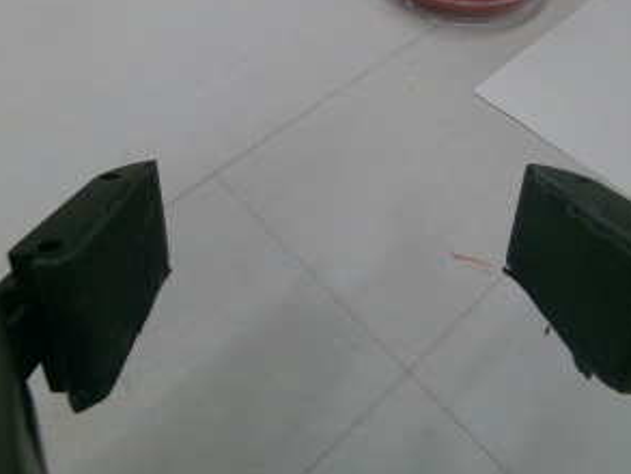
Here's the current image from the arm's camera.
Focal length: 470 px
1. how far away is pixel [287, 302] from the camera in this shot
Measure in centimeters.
14.1
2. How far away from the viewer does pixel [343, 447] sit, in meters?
0.122
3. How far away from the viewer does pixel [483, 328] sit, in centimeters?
13.8
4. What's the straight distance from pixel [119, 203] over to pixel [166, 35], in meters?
0.146
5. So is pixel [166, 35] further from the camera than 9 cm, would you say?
Yep
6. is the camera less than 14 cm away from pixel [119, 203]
Yep
